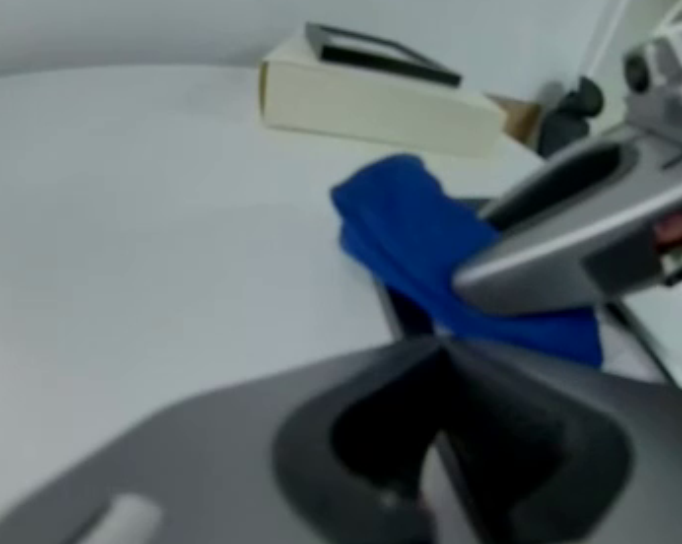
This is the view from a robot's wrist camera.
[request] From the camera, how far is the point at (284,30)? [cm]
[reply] Approximately 43.0 cm.
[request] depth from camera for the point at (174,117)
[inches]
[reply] Approximately 9.6 in.
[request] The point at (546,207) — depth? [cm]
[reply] Approximately 11.8 cm.
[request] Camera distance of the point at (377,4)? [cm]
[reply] Approximately 43.6 cm.
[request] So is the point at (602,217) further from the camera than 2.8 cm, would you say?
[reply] Yes.
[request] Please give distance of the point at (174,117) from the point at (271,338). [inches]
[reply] Approximately 9.1 in.
